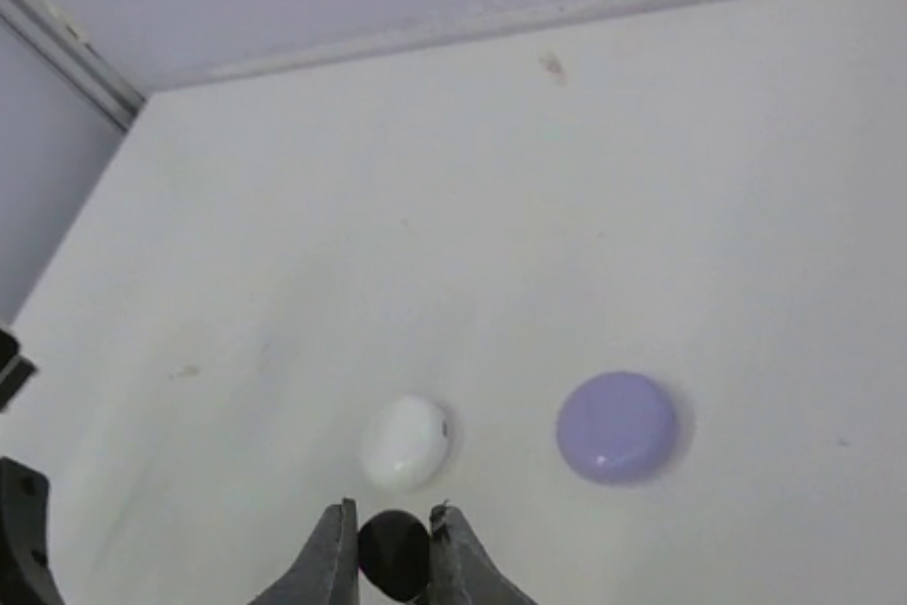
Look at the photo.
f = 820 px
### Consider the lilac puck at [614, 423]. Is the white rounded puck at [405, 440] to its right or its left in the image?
left

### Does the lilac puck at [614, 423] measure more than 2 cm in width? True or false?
true

